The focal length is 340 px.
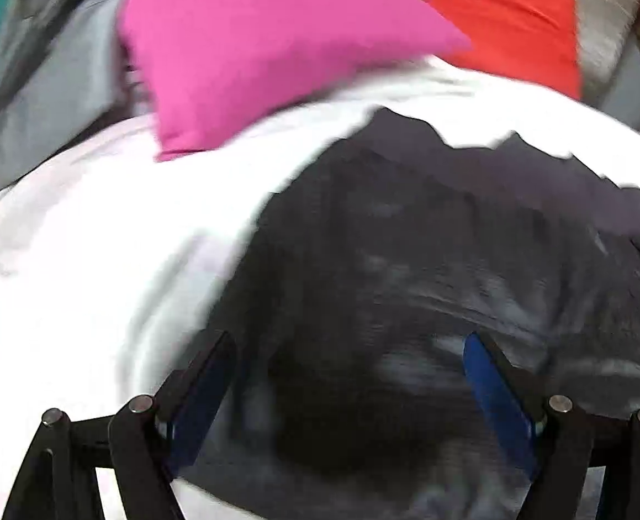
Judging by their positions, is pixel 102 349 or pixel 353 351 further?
pixel 102 349

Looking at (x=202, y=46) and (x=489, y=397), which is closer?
(x=489, y=397)

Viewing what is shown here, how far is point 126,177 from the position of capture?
11.94 inches

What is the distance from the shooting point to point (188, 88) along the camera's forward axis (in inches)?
11.13

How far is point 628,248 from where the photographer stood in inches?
7.09

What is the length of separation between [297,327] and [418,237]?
9.1 centimetres

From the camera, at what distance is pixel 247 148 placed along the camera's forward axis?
12.68 inches

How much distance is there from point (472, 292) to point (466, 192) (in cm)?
9.1

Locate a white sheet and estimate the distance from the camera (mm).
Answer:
[72,285], 225 mm

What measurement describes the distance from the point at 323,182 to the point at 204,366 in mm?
151

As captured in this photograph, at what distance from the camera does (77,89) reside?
0.311 m

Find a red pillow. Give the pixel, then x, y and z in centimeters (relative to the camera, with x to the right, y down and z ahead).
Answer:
(508, 9), at (39.8, -54.3, 49.8)

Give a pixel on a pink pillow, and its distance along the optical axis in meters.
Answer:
(259,36), 0.281 meters

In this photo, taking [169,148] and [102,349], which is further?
[169,148]

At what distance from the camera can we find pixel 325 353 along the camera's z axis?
0.147m

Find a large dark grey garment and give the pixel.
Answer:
(486, 285)

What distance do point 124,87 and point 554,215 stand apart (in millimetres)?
501

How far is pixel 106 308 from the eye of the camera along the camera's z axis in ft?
0.699

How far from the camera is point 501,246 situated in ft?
0.606

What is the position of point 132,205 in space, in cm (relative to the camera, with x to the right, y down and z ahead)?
(-17.4, -4.8, 27.7)

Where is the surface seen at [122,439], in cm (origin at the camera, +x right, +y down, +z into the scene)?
(-4.3, 3.9, 5.7)
